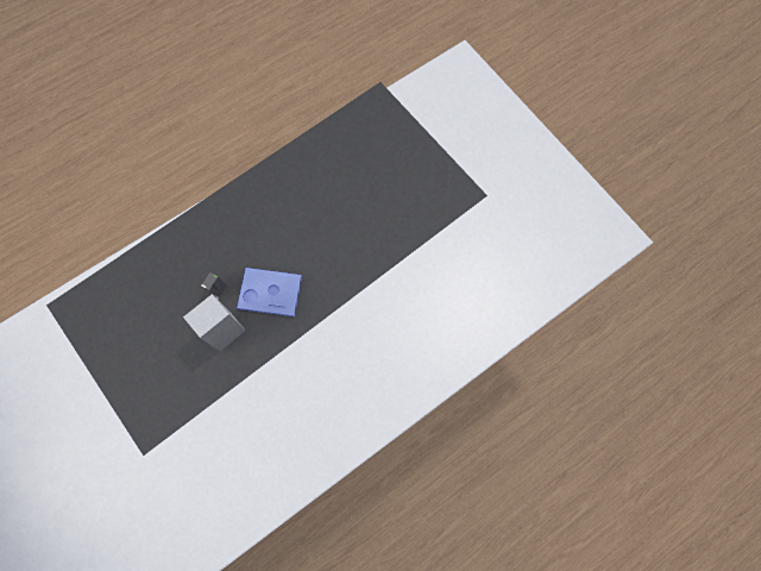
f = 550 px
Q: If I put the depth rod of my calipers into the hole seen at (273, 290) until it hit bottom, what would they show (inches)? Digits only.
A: 0.3
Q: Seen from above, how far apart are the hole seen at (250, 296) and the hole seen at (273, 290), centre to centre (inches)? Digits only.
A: 1.5
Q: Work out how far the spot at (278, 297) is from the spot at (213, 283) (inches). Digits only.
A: 4.1
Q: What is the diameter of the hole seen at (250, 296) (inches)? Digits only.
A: 1.0
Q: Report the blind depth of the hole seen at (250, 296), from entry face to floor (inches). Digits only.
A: 0.3
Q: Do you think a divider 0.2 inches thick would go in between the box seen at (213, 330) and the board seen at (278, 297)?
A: Yes.
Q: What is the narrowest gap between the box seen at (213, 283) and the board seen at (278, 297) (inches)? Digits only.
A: 1.1
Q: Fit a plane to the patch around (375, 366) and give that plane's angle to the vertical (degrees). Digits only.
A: 90
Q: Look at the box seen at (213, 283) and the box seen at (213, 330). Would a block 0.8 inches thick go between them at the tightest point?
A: Yes.
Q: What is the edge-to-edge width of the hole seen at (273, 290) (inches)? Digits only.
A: 0.8
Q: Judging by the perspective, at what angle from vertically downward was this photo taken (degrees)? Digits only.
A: 17
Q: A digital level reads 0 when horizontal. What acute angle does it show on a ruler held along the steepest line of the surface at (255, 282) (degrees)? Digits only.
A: 1
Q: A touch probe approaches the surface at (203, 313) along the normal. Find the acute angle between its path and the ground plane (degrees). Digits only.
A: 90
